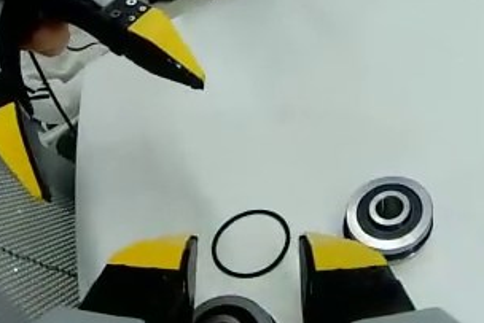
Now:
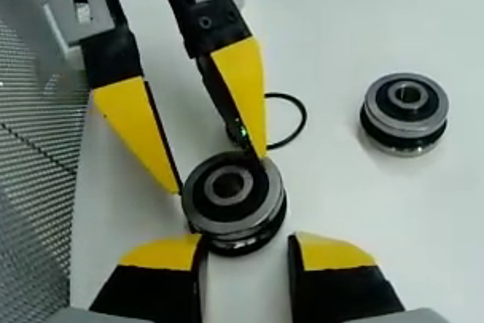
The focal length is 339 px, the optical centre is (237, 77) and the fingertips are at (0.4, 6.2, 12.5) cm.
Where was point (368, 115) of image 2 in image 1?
[351, 231]
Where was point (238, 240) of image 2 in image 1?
out of view
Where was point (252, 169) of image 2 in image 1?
[242, 319]
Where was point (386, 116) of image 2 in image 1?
[368, 235]
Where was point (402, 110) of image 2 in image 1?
[384, 227]
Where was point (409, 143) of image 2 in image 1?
[396, 256]
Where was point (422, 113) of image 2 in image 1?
[407, 227]
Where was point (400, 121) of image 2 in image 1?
[383, 240]
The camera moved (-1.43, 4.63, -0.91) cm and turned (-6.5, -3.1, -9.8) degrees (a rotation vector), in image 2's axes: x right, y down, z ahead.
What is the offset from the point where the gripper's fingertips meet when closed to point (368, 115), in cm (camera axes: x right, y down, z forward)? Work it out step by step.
Same point in image 1: (351, 231)
Lens distortion: too large to triangulate
Depth by eye ≈ 14.9 cm
Right of the camera ≈ 6.1 cm
Down from the camera ≈ 1.8 cm
From the fingertips = (right, down, depth) − fingertips = (6.1, 1.8, 14.9) − (0.4, 6.2, 12.5) = (5.7, -4.4, 2.4) cm
Between the fingers? no
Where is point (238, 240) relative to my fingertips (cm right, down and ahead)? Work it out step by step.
Same point in image 1: out of view, so can't triangulate
Depth by eye ≈ 11.7 cm
Right of the camera ≈ 0.0 cm
Down from the camera ≈ 6.1 cm
From the fingertips = (right, down, depth) − fingertips = (0.0, 6.1, 11.7) − (0.4, 6.2, 12.5) = (-0.4, -0.1, -0.8) cm
Between the fingers? yes
